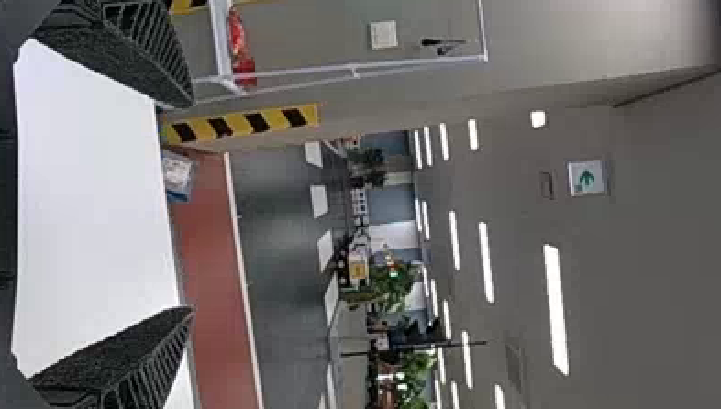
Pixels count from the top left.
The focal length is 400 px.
Q: What's farther from the viewpoint: the spot at 312,55 or the spot at 597,329?
A: Looks like the spot at 597,329.
Q: How far back from the lens is the spot at 683,254?
A: Estimated at 7.3 feet.
Q: Which is nearer in depth, the spot at 685,345 or the spot at 257,61?
A: That would be the spot at 257,61.
Q: Estimate the true distance between the spot at 312,404 and the spot at 683,254.
A: 13.3 feet or so.
Q: Depth to the spot at 232,393, please.
A: The camera is 8.3 feet from the spot at 232,393.
